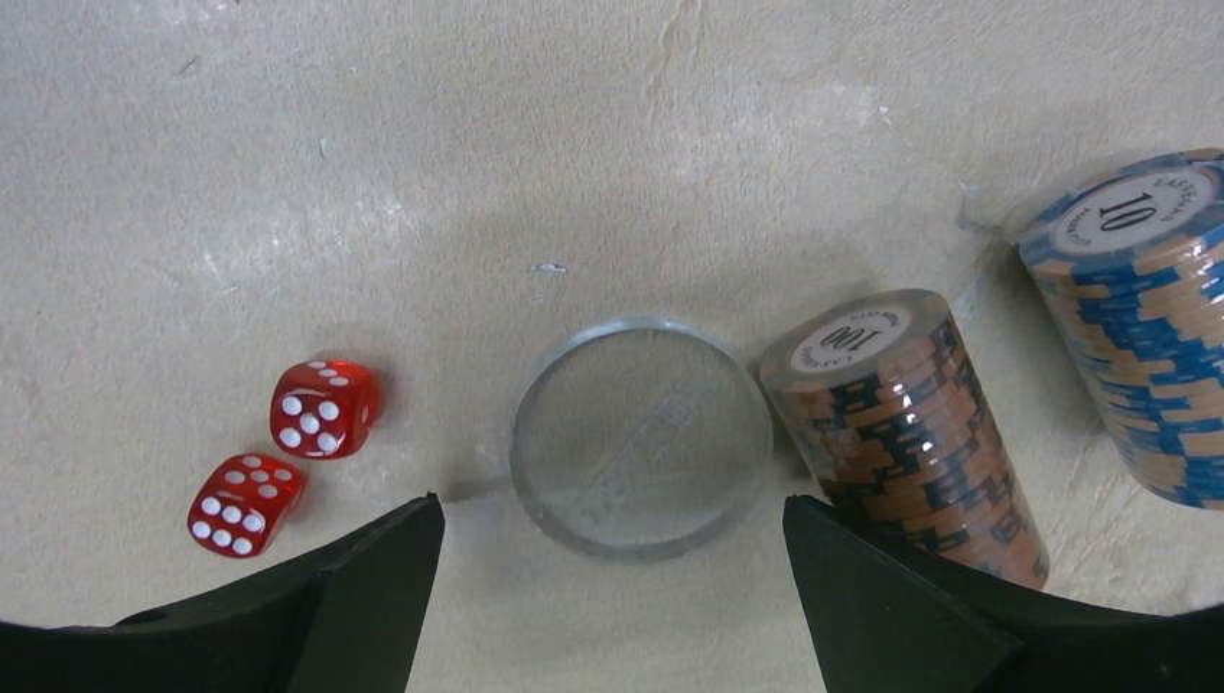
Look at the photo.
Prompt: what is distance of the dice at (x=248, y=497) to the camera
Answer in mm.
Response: About 139 mm.

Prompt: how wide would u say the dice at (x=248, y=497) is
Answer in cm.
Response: About 1.8 cm.

